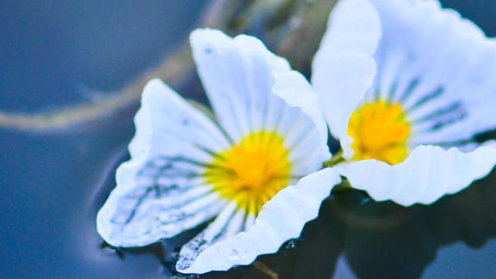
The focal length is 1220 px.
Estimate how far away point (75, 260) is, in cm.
13.9
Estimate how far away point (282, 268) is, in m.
0.14
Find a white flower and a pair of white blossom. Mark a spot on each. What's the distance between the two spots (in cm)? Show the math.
White flower: at (223, 160), depth ≈ 13.8 cm
Pair of white blossom: at (284, 125), depth ≈ 13.6 cm
Gap in the image plane ≈ 0.8 cm
Depth gap = 13.8 - 13.6 = 0.2 cm
Straight-line distance = sqrt(gap in the image plane^2 + depth gap^2) = sqrt(0.8^2 + 0.2^2) = 0.8 cm
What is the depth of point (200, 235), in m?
0.14
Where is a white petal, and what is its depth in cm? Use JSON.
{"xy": [424, 172], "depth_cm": 12.8}
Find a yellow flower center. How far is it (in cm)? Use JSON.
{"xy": [251, 170], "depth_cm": 13.5}
